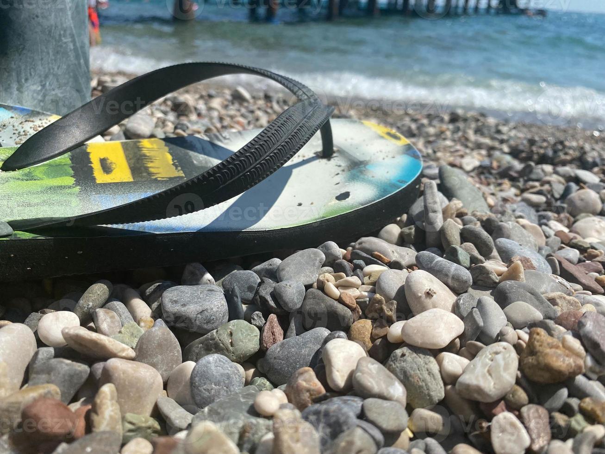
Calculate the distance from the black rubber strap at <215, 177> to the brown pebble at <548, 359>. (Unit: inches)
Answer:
The actual distance between the black rubber strap at <215, 177> and the brown pebble at <548, 359> is close to 5.6 inches.
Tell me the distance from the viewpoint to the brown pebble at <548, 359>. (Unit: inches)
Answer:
In camera coordinates, the brown pebble at <548, 359> has a depth of 9.4 inches.
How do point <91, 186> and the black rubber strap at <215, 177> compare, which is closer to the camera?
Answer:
Comparing how far point <91, 186> and the black rubber strap at <215, 177> are from the camera, the nearer is the black rubber strap at <215, 177>.
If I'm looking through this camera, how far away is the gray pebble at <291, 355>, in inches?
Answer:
The range from the camera to the gray pebble at <291, 355> is 10.6 inches.
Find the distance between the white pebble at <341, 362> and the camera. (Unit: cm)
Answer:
The distance between the lens and the white pebble at <341, 362> is 25.0 centimeters.
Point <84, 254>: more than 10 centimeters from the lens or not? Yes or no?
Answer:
Yes.
